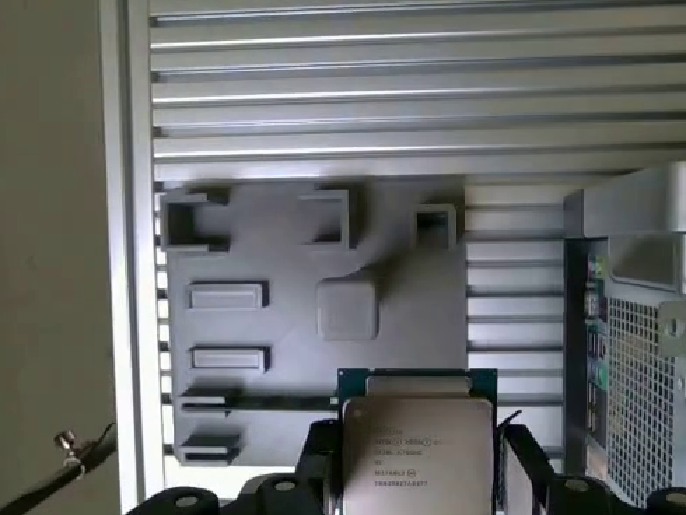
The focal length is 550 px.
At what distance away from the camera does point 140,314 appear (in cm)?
41.9

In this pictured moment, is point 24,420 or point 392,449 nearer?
point 392,449

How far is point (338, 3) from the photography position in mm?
396

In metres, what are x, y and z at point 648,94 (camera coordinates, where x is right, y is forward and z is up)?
(0.214, 0.376, 0.114)

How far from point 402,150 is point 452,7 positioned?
0.10 m

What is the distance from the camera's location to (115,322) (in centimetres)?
41.8

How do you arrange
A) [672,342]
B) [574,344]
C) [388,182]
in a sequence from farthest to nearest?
1. [388,182]
2. [574,344]
3. [672,342]

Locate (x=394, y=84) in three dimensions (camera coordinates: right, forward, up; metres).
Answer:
(0.036, 0.392, 0.121)

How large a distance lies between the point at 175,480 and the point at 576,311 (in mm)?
317

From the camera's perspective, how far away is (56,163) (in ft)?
4.43

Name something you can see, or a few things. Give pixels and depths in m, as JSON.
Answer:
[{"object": "grey parts tray", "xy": [293, 315], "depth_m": 0.395}, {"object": "cpu", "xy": [417, 463], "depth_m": 0.135}, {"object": "open computer case", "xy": [667, 309], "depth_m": 0.238}, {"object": "slatted table", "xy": [458, 69], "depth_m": 0.387}]

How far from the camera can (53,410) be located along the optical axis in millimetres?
1345

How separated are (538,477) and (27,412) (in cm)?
152.1

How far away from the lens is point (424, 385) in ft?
0.47

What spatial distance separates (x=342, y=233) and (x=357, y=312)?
11.0 centimetres

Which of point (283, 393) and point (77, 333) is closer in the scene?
point (283, 393)

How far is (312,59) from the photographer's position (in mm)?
399

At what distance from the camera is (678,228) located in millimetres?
216
